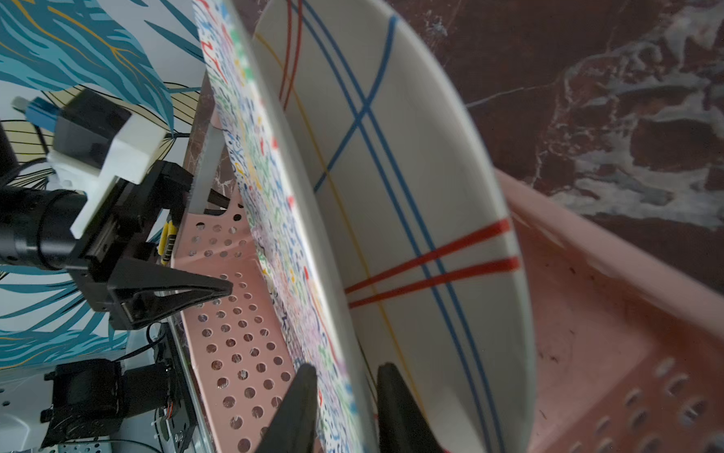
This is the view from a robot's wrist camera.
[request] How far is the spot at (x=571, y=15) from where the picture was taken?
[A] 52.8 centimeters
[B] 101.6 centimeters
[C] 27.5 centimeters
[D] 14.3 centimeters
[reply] [D] 14.3 centimeters
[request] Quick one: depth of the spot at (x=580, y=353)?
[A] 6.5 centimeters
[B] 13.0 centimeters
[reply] [B] 13.0 centimeters
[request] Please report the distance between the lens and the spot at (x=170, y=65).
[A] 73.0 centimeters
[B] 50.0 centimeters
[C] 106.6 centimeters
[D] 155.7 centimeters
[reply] [B] 50.0 centimeters
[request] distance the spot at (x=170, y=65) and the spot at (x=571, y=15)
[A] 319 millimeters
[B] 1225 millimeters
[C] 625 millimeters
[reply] [C] 625 millimeters
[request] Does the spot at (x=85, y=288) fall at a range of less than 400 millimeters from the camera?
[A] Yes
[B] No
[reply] [A] Yes
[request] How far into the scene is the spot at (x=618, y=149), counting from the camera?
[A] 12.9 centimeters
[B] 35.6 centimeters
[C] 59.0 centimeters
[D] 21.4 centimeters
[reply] [A] 12.9 centimeters
